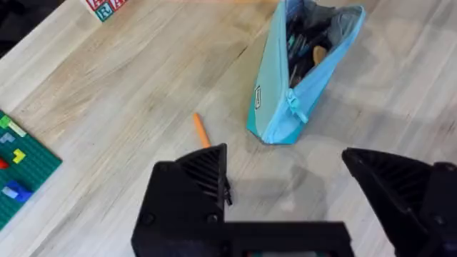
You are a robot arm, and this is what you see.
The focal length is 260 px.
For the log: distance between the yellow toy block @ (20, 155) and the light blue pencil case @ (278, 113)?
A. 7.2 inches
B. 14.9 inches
B
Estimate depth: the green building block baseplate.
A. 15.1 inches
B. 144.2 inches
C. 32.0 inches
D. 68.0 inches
A
